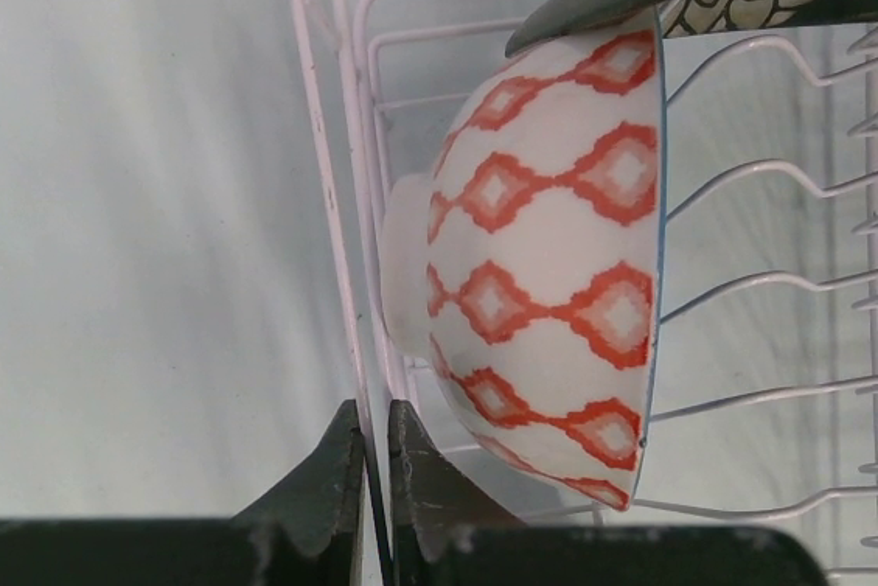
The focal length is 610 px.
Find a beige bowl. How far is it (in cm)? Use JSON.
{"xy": [552, 260], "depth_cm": 10.7}
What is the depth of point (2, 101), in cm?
21.2
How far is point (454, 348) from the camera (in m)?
0.13
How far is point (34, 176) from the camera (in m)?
0.21
